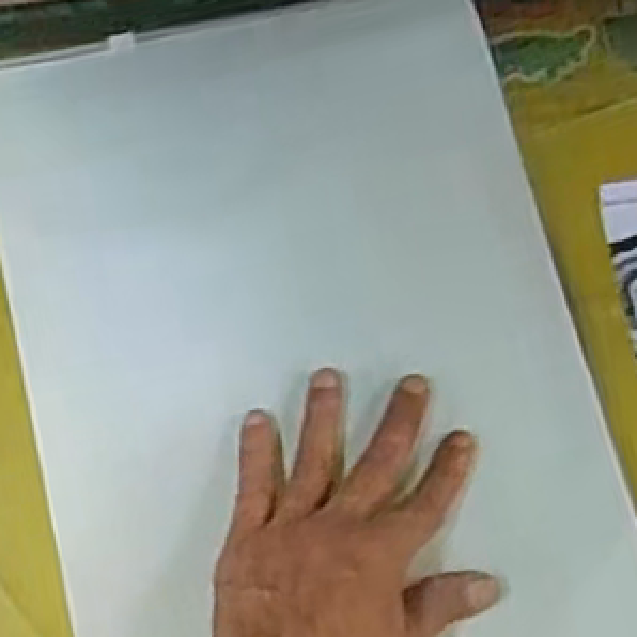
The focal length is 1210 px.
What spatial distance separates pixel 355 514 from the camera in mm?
500

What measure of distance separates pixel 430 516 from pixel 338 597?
0.229 ft

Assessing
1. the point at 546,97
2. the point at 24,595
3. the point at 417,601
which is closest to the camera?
the point at 417,601

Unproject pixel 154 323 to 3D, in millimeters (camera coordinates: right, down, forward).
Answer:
(-75, 2, 552)

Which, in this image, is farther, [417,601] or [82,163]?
[82,163]

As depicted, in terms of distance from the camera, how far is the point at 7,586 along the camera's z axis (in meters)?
0.56

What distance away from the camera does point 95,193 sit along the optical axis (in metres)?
0.56

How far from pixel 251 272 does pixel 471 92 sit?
135 millimetres

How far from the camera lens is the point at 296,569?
0.48 m

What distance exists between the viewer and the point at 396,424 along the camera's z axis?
1.744 ft

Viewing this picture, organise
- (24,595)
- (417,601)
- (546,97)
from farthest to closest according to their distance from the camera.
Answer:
(546,97)
(24,595)
(417,601)

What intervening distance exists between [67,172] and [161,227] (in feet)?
0.17

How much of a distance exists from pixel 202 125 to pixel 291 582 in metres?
0.22

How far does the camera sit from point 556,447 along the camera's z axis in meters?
0.55

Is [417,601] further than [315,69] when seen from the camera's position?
No

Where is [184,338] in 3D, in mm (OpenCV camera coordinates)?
(-61, 9, 552)

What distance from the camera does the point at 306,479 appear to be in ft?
1.69

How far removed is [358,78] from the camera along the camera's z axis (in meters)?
0.59

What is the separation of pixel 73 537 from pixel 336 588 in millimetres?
124

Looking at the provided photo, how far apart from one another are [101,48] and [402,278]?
181 millimetres

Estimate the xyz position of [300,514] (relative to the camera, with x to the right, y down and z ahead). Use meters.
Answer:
(-0.008, 0.082, 0.502)

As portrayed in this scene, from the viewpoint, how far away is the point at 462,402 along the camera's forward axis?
554 millimetres
